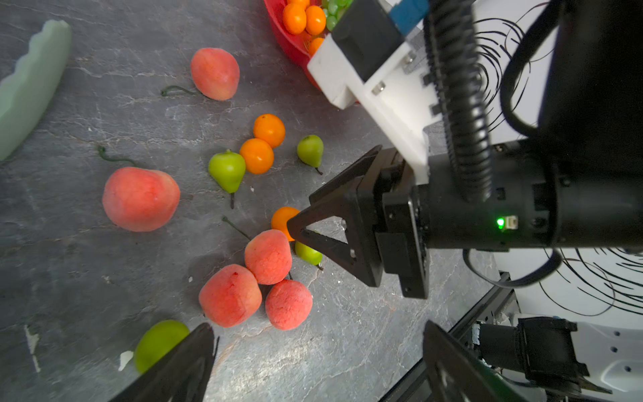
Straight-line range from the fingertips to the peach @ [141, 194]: 132 mm.
